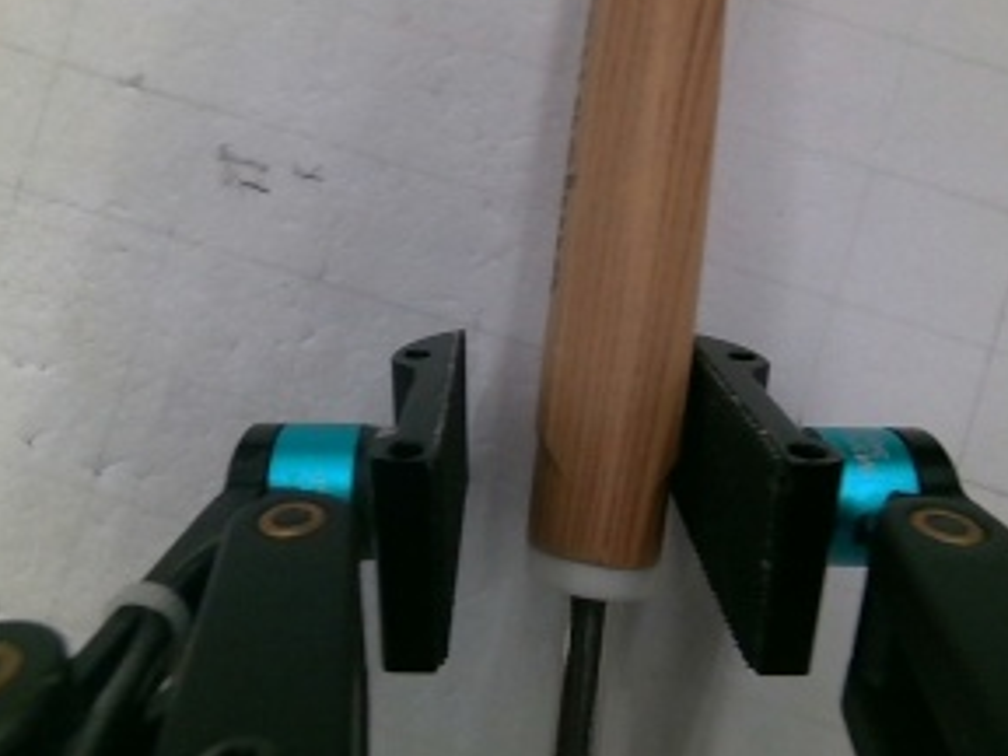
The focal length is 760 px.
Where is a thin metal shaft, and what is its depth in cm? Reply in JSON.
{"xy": [586, 631], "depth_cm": 8.1}
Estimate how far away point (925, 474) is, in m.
0.07
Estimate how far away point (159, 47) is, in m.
0.11
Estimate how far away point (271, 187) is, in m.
0.11
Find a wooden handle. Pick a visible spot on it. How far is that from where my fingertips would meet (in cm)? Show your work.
Where the fingertips would meet: at (565, 414), depth ≈ 11.4 cm
Wooden handle: at (617, 365), depth ≈ 7.8 cm
Ahead = object depth - fingertip depth = 7.8 - 11.4 = -3.6 cm
Right of the fingertips ≈ 0.2 cm
Down from the fingertips ≈ -0.7 cm
Total distance = sqrt(ahead^2 + right^2 + down^2) = sqrt((-3.6)^2 + 0.2^2 + (-0.7)^2) = 3.7 cm
